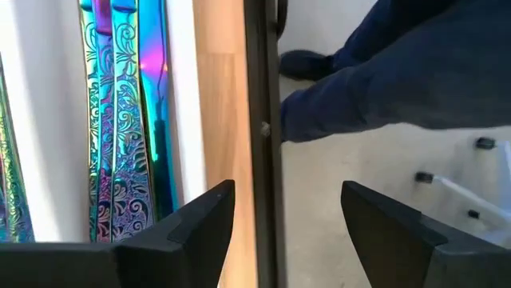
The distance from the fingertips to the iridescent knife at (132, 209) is 7.1cm.
